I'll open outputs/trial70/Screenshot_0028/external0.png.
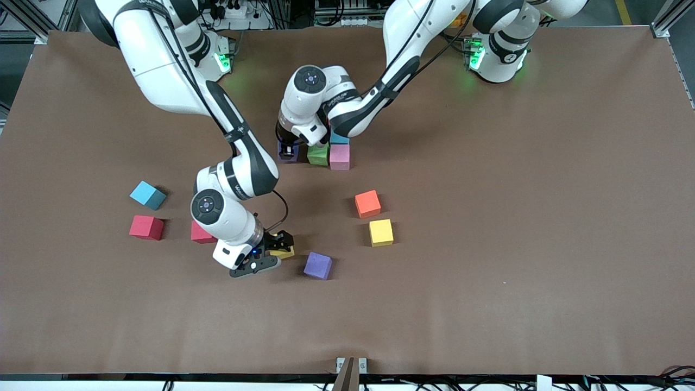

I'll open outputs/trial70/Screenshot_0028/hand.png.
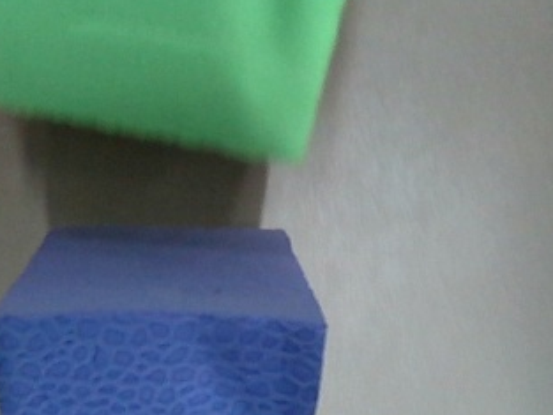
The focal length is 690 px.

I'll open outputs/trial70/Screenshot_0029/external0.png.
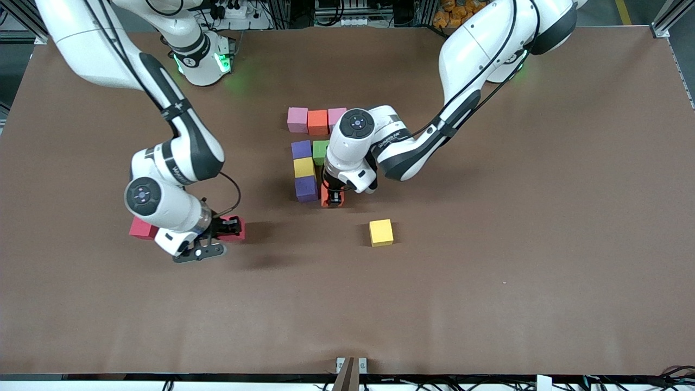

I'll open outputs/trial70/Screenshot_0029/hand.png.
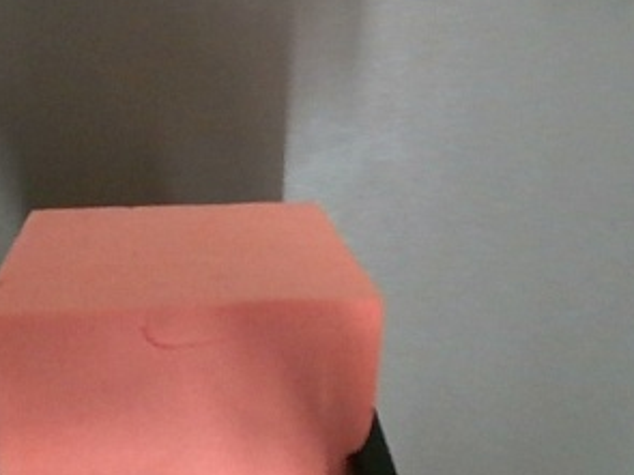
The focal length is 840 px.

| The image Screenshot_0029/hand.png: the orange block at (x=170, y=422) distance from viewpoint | 127 millimetres. |
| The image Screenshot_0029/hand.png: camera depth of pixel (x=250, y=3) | 191 millimetres. |
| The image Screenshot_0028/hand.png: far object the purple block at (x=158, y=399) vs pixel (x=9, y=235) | Pixel (x=9, y=235). |
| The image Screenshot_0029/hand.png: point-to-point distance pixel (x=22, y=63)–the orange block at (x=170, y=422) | 106 millimetres. |
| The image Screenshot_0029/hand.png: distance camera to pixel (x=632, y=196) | 227 millimetres. |
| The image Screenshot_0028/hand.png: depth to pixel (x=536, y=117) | 184 millimetres. |
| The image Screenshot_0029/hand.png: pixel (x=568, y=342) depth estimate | 246 millimetres. |
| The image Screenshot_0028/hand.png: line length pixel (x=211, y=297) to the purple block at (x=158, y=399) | 20 millimetres. |
